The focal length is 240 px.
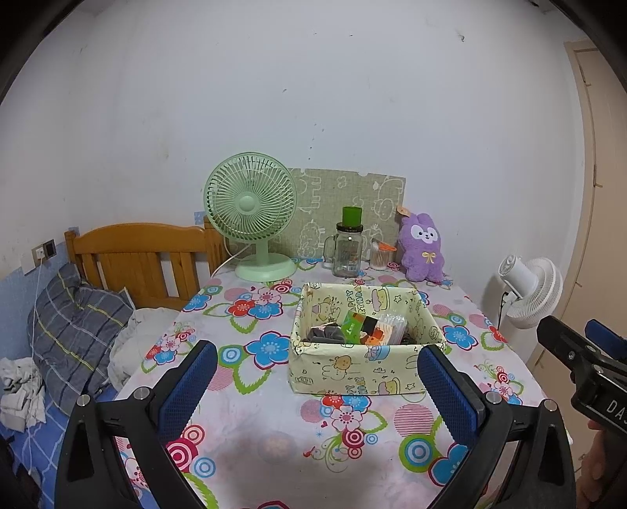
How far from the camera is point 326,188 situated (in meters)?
0.70

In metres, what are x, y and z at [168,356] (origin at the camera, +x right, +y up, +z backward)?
(-0.254, -0.143, -0.341)

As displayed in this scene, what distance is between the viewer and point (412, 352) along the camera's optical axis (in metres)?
0.26

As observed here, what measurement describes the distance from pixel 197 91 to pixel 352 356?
0.86 meters

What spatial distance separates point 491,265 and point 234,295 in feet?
3.08

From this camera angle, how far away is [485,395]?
6.2 centimetres

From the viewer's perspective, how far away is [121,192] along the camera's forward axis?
676mm

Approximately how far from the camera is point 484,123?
0.57m

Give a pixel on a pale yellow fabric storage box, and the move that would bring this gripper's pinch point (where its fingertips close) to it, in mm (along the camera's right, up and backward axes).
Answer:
(363, 366), offset (56, -76, -138)

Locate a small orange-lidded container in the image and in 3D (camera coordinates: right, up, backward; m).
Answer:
(379, 255), at (0.188, 0.055, -0.696)

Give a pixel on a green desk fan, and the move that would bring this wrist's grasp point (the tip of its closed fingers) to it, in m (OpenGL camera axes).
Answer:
[251,223], offset (-0.144, 0.147, -0.390)

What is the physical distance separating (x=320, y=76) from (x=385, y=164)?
34.7 cm

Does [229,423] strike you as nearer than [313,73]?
Yes

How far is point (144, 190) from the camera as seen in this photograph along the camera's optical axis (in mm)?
682

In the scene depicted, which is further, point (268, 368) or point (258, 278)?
point (258, 278)

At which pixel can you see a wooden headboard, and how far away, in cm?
(137, 259), 75.6 cm

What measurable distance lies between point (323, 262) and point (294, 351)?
1.674ft

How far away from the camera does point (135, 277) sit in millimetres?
788

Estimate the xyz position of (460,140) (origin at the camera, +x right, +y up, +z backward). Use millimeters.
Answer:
(485, 446, -611)

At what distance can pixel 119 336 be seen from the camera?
1.954ft

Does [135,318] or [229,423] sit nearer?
[229,423]

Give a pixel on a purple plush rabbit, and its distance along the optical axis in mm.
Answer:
(423, 253), 638 mm
